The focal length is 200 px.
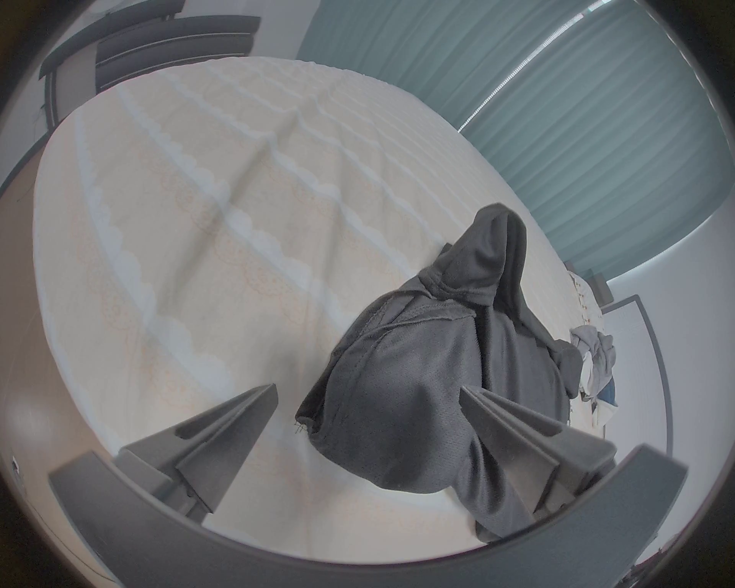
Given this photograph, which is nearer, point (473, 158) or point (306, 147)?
point (306, 147)

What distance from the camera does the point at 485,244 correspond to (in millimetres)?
128

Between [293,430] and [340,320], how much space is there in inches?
2.69

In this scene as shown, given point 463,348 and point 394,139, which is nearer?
point 463,348

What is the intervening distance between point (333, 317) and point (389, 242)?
0.089 metres

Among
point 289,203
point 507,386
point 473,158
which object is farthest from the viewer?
point 473,158

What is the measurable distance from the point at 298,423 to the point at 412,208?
227 millimetres

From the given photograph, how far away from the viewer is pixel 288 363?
0.099m

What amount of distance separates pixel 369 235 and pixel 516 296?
0.546 ft

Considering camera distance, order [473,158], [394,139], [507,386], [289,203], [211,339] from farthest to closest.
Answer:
[473,158] → [394,139] → [507,386] → [289,203] → [211,339]

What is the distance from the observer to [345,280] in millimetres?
136

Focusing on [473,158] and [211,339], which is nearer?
[211,339]

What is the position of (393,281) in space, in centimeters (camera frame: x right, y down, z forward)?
(2.1, -1.0, 15.7)

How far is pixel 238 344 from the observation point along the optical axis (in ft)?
0.296

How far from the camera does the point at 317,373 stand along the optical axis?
0.342 ft

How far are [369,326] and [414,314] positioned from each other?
0.130 feet

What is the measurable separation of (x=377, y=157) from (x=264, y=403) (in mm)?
282

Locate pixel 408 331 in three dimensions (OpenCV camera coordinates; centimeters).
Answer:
(2.9, 2.7, 13.9)

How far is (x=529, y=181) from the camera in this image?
102.1 centimetres

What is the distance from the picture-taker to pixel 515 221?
121mm

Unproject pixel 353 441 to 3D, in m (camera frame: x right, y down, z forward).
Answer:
(-0.007, 0.080, 0.092)

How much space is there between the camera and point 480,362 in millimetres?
152

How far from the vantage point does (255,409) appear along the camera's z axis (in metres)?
0.069
